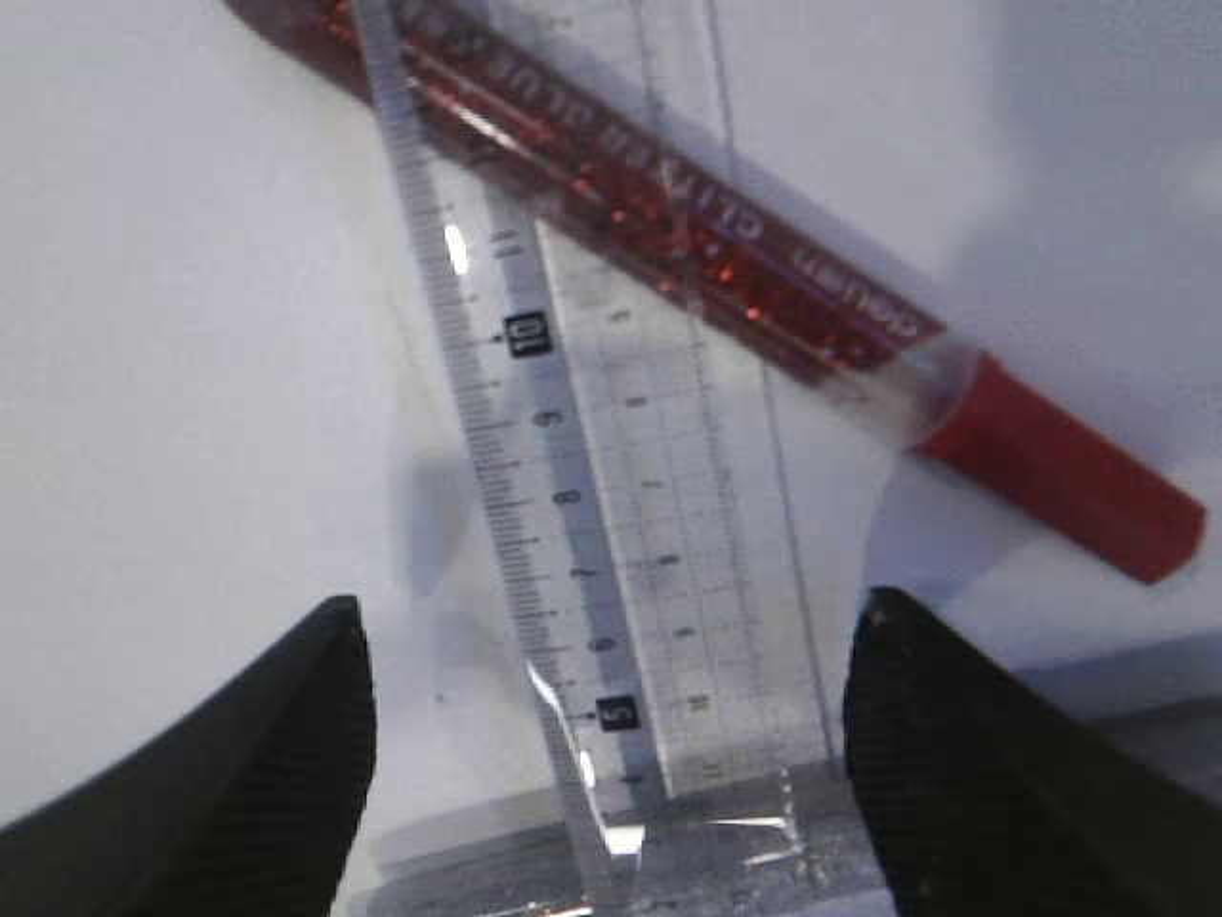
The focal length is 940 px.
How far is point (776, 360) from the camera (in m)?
0.107
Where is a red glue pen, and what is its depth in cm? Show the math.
Position in the image: (499, 109)
Edges: (402, 47), (1186, 560)
Size in the image = sqrt((1186 - 402)^2 + (560 - 47)^2) = 937 px
Physical size ≈ 10.3 cm
Depth = focal length * physical size / size in the image = 940 * 10.3 / 937 = 10.3 cm
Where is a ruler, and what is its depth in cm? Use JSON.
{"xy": [673, 660], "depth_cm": 11.7}
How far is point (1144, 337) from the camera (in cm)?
11.1
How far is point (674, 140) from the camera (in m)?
0.107
